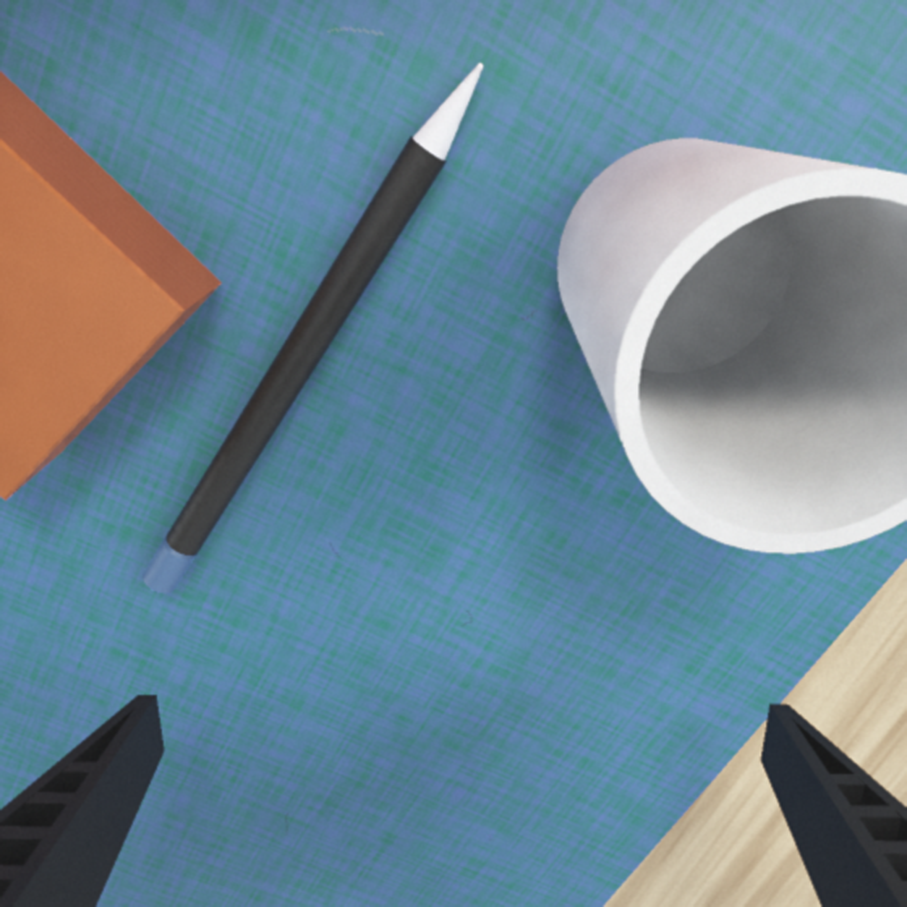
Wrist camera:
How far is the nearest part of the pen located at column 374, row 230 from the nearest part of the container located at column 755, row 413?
0.9 inches
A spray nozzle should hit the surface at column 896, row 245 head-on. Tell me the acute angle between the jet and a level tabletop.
0°
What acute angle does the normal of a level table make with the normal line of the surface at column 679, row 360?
0°
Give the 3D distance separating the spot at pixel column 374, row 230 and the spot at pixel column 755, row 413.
2.7 inches
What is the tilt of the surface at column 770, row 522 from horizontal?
90°
